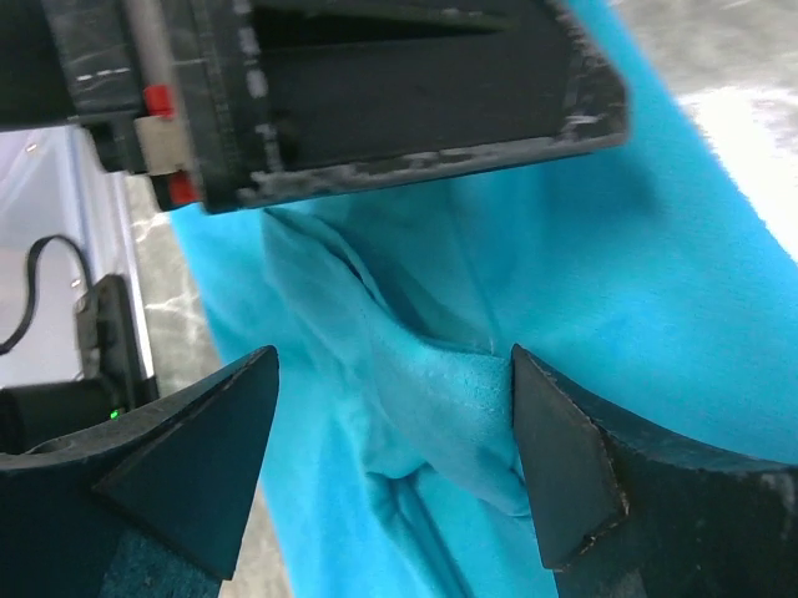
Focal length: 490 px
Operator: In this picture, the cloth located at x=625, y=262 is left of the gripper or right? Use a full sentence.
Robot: From the hand's current position, the cloth located at x=625, y=262 is to the right.
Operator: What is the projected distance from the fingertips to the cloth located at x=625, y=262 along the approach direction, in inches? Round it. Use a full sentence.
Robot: The approach depth from the fingertips to the cloth located at x=625, y=262 is about 1in.
